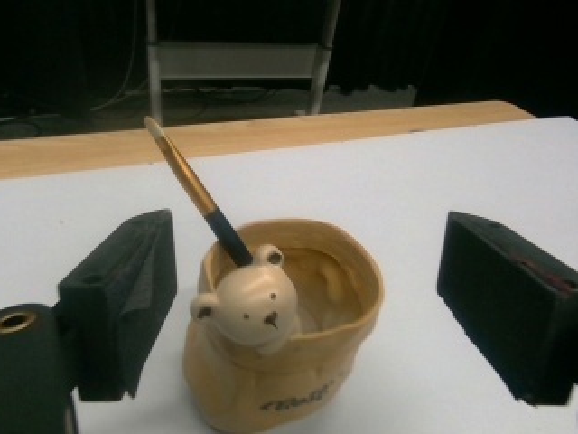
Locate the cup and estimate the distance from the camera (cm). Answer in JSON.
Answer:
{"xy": [286, 337], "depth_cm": 13.5}

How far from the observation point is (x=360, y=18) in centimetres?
203.5

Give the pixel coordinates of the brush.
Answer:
(197, 192)

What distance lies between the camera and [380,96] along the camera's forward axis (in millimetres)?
2427

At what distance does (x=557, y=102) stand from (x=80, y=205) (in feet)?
4.544

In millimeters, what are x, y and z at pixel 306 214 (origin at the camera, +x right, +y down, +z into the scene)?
(13, -2, 316)

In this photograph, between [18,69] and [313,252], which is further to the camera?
[18,69]

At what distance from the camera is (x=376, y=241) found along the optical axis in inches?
12.02

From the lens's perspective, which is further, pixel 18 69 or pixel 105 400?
pixel 18 69

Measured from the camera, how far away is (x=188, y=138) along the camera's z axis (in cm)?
41.0

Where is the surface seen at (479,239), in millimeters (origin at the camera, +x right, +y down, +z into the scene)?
(42, 5, 87)

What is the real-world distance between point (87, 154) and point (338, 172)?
238 mm

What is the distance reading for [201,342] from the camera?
0.168 meters

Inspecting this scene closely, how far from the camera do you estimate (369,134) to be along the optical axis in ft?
1.584

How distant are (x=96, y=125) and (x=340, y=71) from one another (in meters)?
1.338

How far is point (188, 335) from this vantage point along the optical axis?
187 millimetres

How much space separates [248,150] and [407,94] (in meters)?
2.347

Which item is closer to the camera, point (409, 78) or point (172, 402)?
point (172, 402)

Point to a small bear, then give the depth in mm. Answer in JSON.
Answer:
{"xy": [246, 308], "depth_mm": 120}

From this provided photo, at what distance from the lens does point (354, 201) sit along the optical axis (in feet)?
1.115
